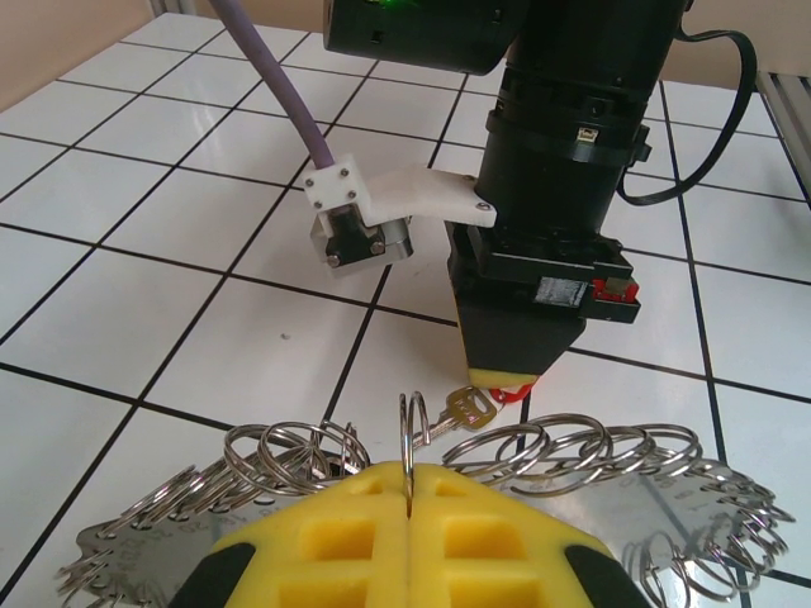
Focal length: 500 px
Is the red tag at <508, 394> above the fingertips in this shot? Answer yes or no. Yes.
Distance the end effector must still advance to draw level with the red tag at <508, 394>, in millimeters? Around 147 mm forward.
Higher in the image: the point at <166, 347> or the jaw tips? The point at <166, 347> is higher in the image.
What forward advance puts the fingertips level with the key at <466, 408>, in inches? 5.7 in ahead.
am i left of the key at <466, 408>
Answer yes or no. Yes.
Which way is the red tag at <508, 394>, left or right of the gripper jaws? Right, that's it.
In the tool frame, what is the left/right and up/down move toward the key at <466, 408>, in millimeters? Aligning the claw with the key at <466, 408> in the tool frame takes 31 mm right and 94 mm down.
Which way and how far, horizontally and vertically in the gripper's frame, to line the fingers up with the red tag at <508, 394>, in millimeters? The gripper should go 53 mm right and 86 mm down.
